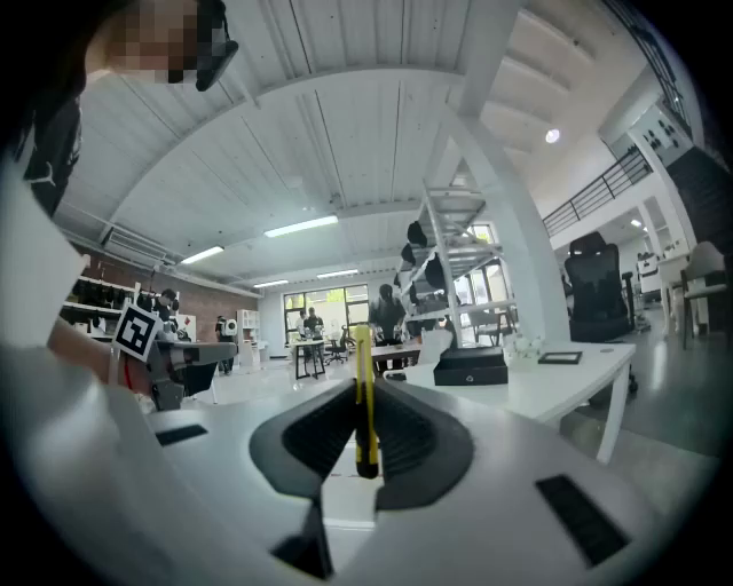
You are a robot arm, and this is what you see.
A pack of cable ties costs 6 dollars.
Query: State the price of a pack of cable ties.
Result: 6 dollars.
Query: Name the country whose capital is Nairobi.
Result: Kenya.
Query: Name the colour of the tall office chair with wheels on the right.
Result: Black.
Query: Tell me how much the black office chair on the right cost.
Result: I can't tell what the chair cost from the photo.
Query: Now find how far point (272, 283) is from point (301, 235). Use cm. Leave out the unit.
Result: 224
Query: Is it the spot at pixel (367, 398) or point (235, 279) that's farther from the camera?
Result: point (235, 279)
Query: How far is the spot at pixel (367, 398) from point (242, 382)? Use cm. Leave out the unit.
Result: 440
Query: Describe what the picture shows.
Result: A fisheye view from a gripper holding a slim yellow and black object in a bright, high-ceilinged workspace with desks, chairs, shelves and several people.
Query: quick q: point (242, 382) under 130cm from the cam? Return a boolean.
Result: false
